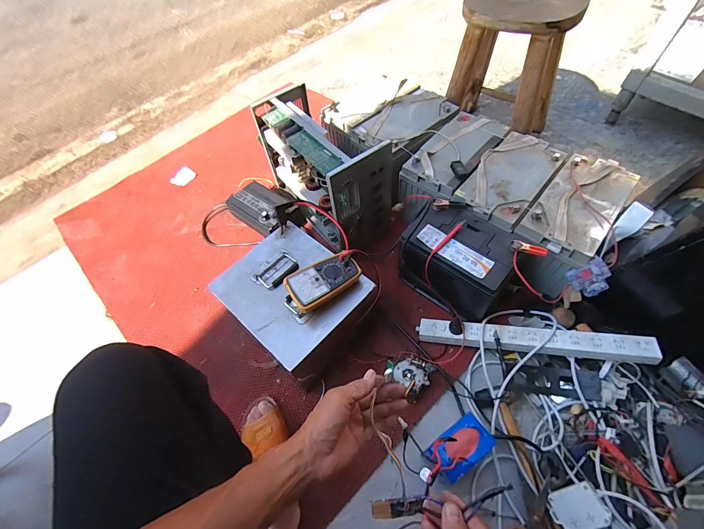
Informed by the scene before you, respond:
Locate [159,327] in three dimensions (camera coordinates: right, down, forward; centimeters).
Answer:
(-53.3, 17.4, 94.8)

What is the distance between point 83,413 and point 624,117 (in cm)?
178.1

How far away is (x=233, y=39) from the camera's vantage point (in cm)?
201.6

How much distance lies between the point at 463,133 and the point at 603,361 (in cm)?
67.3

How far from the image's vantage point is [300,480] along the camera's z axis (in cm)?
38.7

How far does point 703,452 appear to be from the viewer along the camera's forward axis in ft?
1.970

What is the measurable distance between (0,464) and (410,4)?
2.769 metres

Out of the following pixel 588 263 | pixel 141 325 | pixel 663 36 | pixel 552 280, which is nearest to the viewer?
pixel 588 263

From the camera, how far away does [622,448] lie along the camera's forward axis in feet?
2.130

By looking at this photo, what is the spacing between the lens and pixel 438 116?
1.047m

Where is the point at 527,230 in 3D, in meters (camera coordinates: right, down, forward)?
(0.408, -0.078, 0.799)

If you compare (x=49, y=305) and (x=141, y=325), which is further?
(x=49, y=305)

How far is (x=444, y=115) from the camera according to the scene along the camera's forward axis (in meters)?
1.046

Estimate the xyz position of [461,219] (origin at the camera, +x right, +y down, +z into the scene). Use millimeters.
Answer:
(265, -108, 831)

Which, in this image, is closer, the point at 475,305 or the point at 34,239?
the point at 475,305

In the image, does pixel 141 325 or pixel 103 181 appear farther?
pixel 103 181

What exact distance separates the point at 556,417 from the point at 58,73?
2.618 m

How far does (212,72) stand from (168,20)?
635mm

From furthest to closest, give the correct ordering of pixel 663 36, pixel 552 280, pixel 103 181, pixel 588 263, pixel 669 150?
pixel 103 181, pixel 669 150, pixel 663 36, pixel 552 280, pixel 588 263

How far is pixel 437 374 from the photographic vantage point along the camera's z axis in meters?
0.814

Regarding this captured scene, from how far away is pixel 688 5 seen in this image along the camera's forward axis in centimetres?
100.3

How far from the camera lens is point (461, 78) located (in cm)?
107.1

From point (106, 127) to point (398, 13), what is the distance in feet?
5.701
